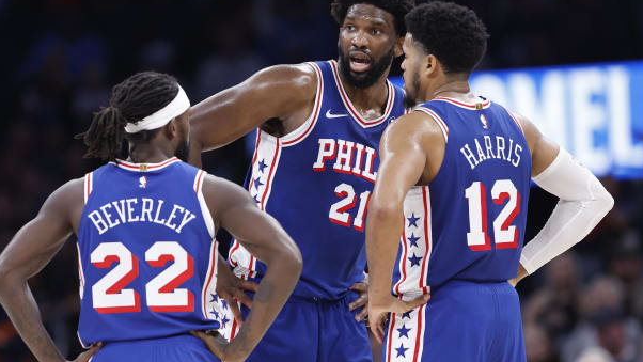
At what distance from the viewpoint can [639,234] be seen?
18884 millimetres

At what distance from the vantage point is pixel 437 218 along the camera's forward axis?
9046 mm

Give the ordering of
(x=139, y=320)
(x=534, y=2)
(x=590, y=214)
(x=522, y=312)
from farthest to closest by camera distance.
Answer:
(x=534, y=2) → (x=522, y=312) → (x=590, y=214) → (x=139, y=320)

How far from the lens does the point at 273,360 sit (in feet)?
34.1

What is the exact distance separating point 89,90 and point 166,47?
0.94 meters

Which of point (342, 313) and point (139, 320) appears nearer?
point (139, 320)

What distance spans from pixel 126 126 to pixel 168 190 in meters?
0.42

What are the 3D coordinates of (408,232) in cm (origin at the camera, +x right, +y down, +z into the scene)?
(36, 21, 920)

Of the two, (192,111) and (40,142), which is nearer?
(192,111)

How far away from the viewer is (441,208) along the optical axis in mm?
9007

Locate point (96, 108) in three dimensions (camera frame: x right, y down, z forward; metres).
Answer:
(-2.33, -0.75, 22.89)

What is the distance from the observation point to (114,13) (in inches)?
961

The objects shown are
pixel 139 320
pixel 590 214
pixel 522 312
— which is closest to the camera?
pixel 139 320

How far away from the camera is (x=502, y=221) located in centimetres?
919

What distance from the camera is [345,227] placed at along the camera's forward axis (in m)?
10.5

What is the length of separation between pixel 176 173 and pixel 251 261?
7.12 ft

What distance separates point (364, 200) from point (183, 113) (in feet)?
6.71

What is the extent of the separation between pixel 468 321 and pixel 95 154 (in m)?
1.64

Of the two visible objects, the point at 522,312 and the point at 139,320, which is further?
the point at 522,312

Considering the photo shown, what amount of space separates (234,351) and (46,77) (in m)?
15.5

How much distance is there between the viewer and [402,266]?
928 centimetres

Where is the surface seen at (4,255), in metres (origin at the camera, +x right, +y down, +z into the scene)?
(-1.21, 0.29, 8.44)

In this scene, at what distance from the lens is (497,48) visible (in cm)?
2164
